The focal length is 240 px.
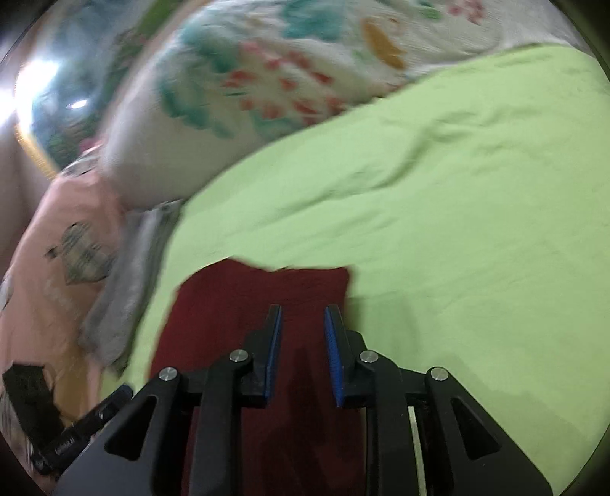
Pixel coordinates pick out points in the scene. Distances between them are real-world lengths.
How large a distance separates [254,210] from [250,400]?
0.342 meters

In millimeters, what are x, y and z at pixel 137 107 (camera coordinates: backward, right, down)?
(-387, -406, -349)

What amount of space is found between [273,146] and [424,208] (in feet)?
1.115

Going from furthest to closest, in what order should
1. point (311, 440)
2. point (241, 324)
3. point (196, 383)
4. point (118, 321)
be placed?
point (118, 321) → point (241, 324) → point (311, 440) → point (196, 383)

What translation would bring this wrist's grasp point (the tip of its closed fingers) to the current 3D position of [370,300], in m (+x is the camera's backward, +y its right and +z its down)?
(-0.073, 0.061, 0.009)

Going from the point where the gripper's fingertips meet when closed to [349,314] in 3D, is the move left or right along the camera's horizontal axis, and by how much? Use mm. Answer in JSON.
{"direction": "right", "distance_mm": 43}

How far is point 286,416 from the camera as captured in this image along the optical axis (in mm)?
125

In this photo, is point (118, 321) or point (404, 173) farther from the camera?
point (118, 321)

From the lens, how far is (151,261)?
1.631 feet

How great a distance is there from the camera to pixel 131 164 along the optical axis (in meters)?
0.504

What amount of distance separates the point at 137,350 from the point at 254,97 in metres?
0.588

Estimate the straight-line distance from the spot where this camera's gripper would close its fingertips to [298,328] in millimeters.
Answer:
45

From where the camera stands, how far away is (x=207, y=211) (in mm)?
482

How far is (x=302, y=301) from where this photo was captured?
0.185 meters

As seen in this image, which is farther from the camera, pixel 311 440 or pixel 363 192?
pixel 363 192

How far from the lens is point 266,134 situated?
44.8 centimetres

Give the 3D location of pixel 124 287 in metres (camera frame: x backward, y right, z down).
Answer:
(-0.494, -0.480, 0.103)

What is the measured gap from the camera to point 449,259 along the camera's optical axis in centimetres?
17.0

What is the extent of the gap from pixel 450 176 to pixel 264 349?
242 mm

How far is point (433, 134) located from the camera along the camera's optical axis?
0.234 metres

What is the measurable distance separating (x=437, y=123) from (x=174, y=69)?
1.621 ft

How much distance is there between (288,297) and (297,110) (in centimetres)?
37.9

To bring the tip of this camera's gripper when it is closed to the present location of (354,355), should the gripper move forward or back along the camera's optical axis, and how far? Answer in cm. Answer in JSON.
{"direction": "back", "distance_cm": 4.9}

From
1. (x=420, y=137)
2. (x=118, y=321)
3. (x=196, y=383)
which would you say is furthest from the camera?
(x=118, y=321)

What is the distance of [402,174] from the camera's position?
25.7 cm

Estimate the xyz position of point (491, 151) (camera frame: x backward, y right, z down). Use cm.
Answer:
(-17.7, 20.8, -10.8)

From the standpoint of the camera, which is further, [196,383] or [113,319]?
[113,319]
